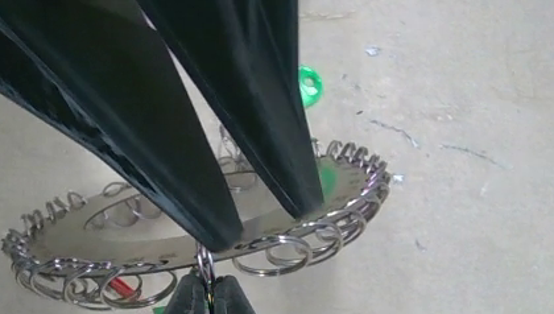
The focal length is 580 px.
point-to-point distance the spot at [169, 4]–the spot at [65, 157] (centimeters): 21
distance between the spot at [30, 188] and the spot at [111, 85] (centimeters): 19
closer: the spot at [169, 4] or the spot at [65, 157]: spot at [169, 4]
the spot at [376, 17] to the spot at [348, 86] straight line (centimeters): 4
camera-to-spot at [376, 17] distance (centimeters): 33
